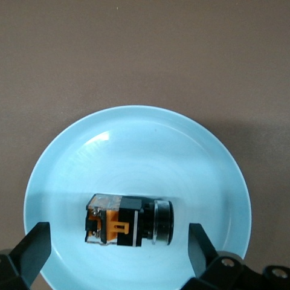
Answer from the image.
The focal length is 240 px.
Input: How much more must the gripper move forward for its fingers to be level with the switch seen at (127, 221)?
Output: 1.2 cm.
